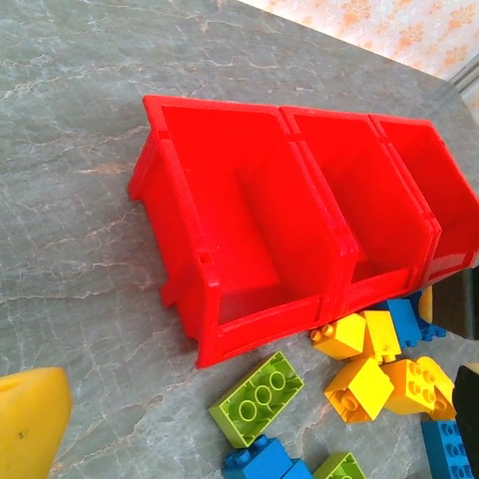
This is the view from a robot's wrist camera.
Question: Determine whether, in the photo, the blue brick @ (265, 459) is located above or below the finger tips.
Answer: below

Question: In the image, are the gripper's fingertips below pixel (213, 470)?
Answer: no

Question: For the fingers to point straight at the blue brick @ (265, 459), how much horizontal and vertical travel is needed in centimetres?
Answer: 0.5 cm right, 15.4 cm down

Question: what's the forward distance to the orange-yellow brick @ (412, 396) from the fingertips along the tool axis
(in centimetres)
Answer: 16.0 cm

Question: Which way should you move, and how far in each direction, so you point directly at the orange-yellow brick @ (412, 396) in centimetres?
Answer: 12.4 cm right, 17.7 cm down

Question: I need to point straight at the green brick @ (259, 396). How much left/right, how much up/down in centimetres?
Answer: 0.1 cm right, 14.7 cm down

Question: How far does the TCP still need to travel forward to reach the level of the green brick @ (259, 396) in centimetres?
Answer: 13.1 cm

